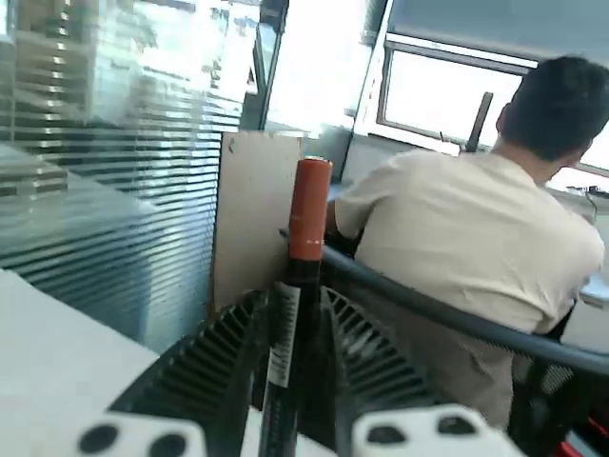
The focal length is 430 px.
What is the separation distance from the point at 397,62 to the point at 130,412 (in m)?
2.33

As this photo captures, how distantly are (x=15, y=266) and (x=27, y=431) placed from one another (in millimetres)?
497

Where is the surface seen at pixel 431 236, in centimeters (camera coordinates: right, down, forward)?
(19.9, 1.3, 72.5)

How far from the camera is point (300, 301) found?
0.13 metres

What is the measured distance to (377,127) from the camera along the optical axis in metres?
2.30

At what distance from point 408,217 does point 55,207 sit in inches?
26.30

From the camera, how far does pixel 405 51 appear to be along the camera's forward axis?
7.121 feet

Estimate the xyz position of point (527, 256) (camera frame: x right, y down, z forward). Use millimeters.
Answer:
(347, 45, 697)

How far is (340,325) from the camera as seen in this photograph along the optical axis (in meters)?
0.11

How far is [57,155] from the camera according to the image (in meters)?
0.81

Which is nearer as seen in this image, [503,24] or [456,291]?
[456,291]

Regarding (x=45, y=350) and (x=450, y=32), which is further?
(x=450, y=32)

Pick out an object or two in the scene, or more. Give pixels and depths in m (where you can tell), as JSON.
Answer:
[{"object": "window", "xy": [314, 67]}, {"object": "pen", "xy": [306, 220], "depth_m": 0.126}]

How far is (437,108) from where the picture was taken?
218.2cm

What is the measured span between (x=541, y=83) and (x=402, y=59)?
5.166ft

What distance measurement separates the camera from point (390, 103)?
7.397 ft

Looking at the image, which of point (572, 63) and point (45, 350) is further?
point (572, 63)

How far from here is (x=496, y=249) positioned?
703 millimetres
